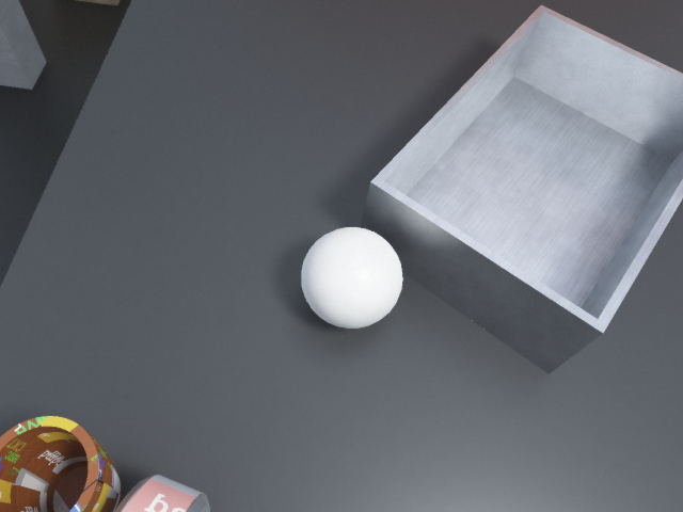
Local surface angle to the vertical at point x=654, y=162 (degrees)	90 deg
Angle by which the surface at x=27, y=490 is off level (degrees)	84 deg
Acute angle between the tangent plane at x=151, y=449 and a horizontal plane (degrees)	0 deg
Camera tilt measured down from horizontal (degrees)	60 deg
